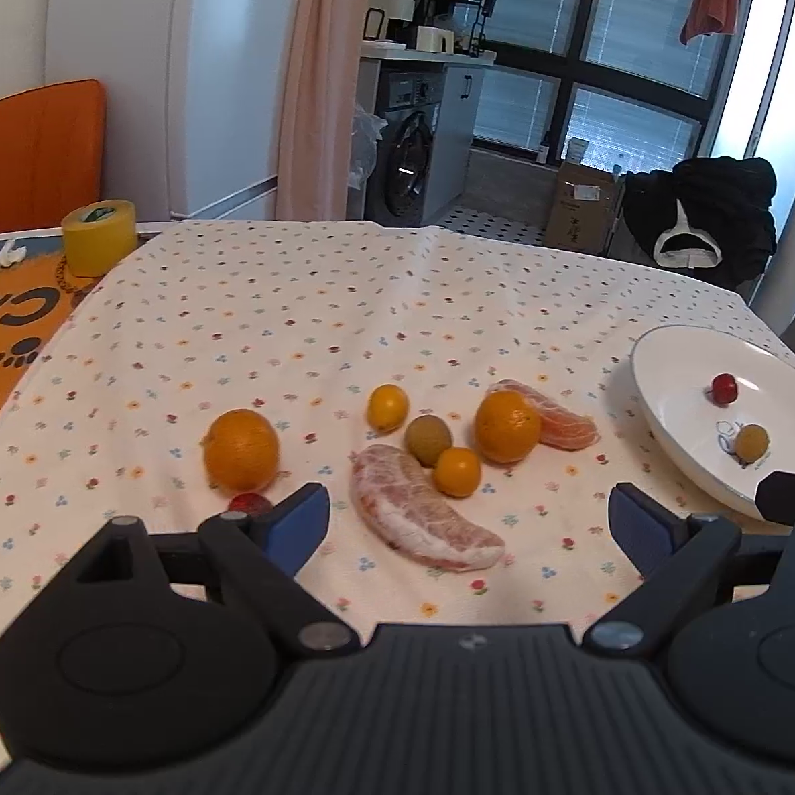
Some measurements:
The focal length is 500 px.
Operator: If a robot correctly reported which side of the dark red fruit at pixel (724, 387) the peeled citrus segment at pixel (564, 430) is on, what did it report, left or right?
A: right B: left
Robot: B: left
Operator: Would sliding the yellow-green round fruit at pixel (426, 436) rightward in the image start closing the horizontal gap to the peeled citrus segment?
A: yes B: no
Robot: A: yes
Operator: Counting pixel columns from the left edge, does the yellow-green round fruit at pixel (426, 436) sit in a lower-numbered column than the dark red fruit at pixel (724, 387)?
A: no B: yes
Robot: B: yes
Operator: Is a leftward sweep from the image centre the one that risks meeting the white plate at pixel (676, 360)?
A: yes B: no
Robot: B: no
